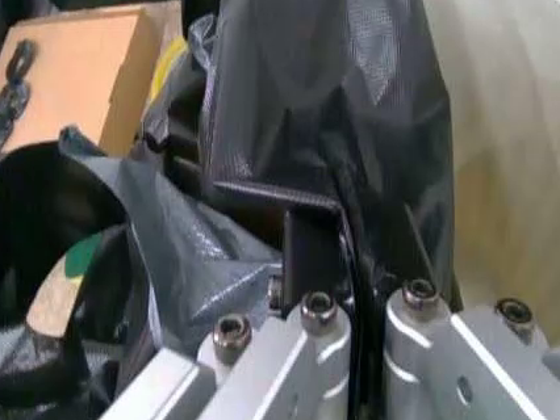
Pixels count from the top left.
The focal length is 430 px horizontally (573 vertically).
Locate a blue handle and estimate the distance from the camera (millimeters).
I can't tell, because I don't see any blue handle.
